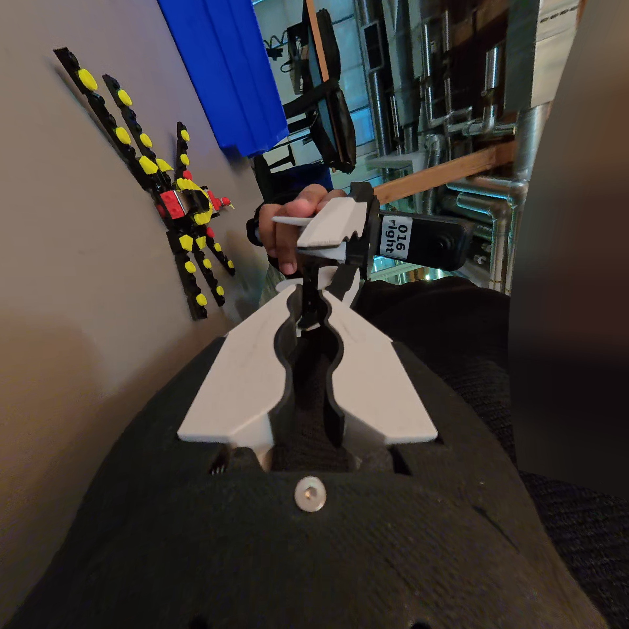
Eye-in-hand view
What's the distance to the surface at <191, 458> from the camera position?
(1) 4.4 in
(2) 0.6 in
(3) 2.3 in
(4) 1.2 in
3
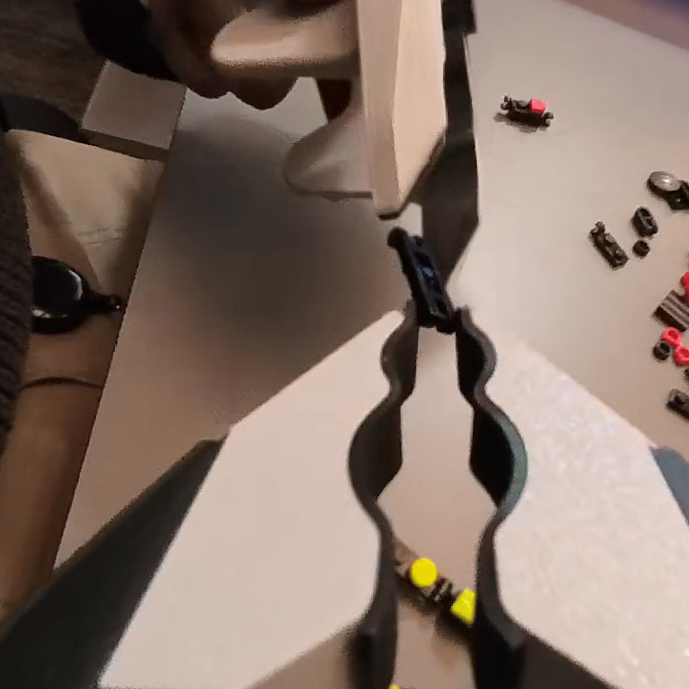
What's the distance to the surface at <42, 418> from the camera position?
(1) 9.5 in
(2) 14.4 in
1
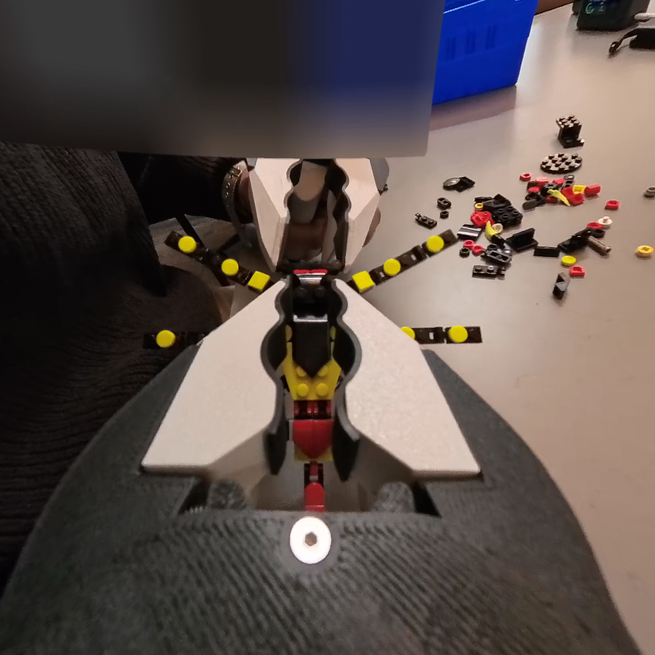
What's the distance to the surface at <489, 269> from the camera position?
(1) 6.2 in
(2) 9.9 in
2
